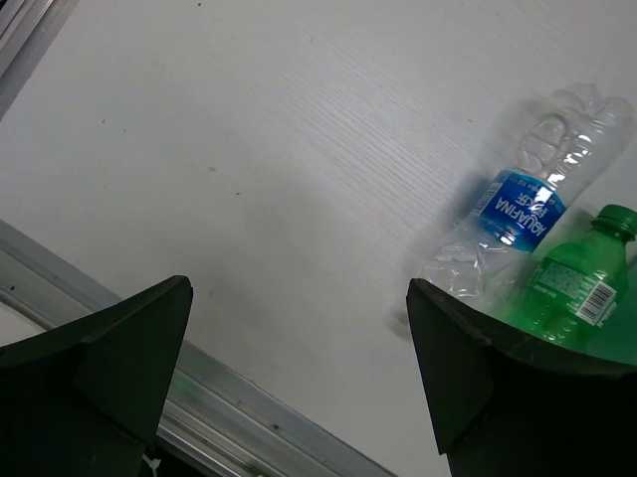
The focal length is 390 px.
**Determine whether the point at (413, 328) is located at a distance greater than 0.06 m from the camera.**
yes

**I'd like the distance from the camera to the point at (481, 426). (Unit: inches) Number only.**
3.3

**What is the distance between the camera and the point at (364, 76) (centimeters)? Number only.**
31.8

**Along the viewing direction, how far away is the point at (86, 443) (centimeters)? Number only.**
8.3

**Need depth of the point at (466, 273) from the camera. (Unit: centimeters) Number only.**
34.4

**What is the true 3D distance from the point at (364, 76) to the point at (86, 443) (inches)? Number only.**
12.2

